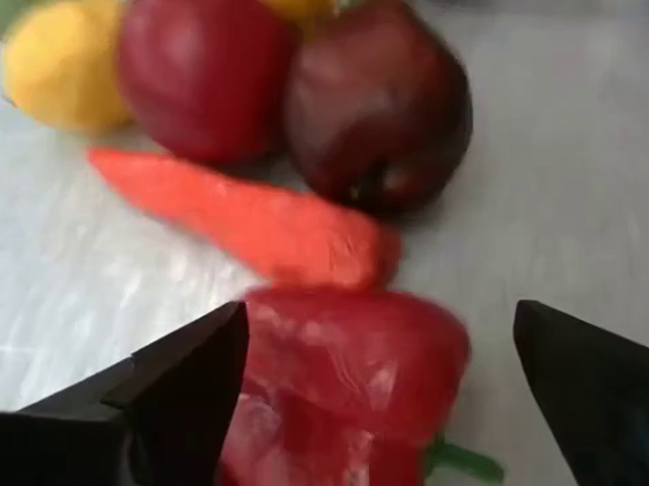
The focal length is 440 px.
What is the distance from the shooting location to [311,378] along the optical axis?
10.8 cm

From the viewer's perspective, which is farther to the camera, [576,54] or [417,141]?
[576,54]

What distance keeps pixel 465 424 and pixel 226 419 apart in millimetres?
93

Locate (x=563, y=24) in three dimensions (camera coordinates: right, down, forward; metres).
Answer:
(0.113, -0.103, 0.201)

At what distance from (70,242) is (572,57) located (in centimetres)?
23.7

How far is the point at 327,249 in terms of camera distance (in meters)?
0.139

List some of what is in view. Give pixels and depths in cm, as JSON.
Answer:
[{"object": "carrot", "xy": [249, 223], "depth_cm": 15.3}, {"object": "red pepper", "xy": [350, 371], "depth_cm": 10.3}]

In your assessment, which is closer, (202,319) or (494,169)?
(202,319)

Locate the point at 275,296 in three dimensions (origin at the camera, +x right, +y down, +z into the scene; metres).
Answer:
(-0.014, 0.015, 0.124)

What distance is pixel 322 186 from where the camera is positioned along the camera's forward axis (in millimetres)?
146

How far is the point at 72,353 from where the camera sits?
17.3cm

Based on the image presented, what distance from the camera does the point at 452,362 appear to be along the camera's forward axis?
10.4cm

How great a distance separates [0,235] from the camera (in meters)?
0.194

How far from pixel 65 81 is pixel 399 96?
131 mm

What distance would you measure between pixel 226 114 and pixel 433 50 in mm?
69

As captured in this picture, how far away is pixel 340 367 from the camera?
0.104 meters

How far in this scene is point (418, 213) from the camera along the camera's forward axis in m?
0.177

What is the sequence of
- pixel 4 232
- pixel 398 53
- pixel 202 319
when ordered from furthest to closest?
pixel 4 232 → pixel 398 53 → pixel 202 319
